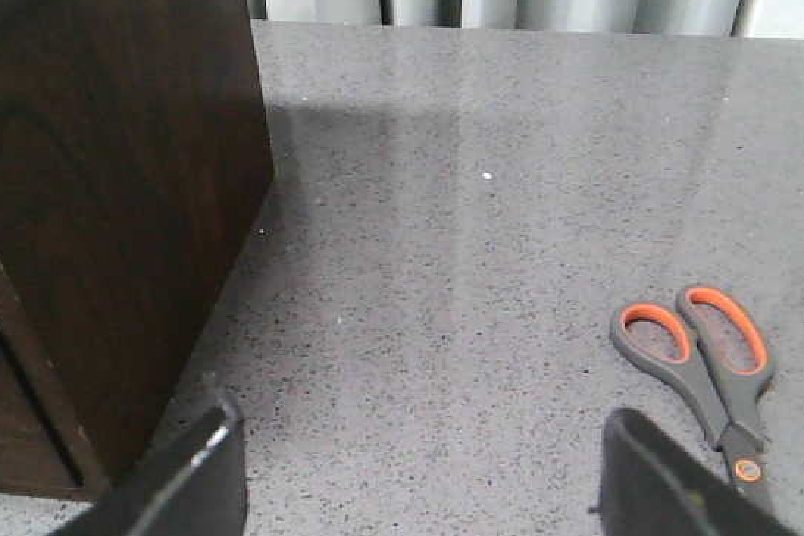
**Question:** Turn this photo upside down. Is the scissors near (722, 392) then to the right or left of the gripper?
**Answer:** Left

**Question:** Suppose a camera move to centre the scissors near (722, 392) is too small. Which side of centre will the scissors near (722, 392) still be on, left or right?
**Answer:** Right

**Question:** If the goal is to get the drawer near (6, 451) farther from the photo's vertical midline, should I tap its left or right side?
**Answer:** Right

